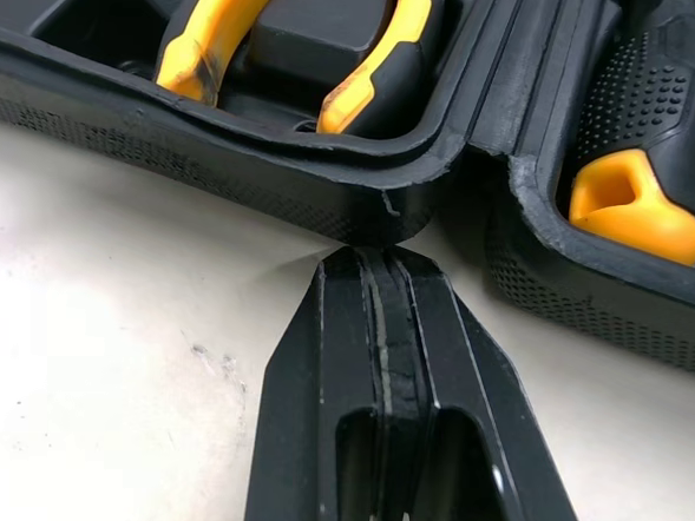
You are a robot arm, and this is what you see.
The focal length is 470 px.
**Question:** Depth to pixel (417, 48), please. Answer in inches.
**Answer:** 3.4 in.

**Question:** Distance of pixel (267, 180) from the lens in inches?
**Answer:** 3.1 in.

**Question:** distance from pixel (417, 48) to pixel (178, 435) in inches?
**Answer:** 3.3 in.

**Question:** camera to pixel (178, 435) distance pls
Answer in inches.
**Answer:** 3.3 in.

